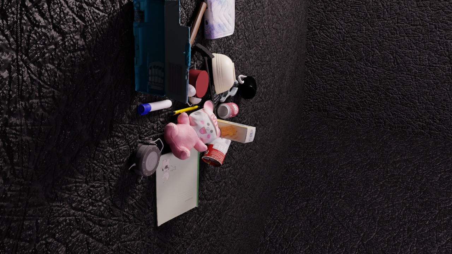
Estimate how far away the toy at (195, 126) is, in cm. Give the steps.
Endpoints: (166, 142), (216, 117)
True size ≈ 18.3 cm
Apparent size = √((216 - 166)² + (142 - 117)²) = 56 px
Focal length ≈ 320 px
Distance = focal length · true size / apparent size = 320 · 18.3 / 56 = 104.6 cm
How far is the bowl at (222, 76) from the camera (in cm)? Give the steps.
Endpoints: (216, 53), (221, 93)
True size ≈ 14.9 cm
Apparent size = √((221 - 216)² + (93 - 53)²) = 40 px
Distance = focal length · true size / apparent size = 320 · 14.9 / 40 = 119.2 cm
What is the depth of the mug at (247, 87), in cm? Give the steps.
Endpoints: (247, 76), (247, 99)
True size ≈ 11.1 cm
Apparent size = 99 - 76 = 23 px
Distance = focal length · true size / apparent size = 320 · 11.1 / 23 = 154.4 cm
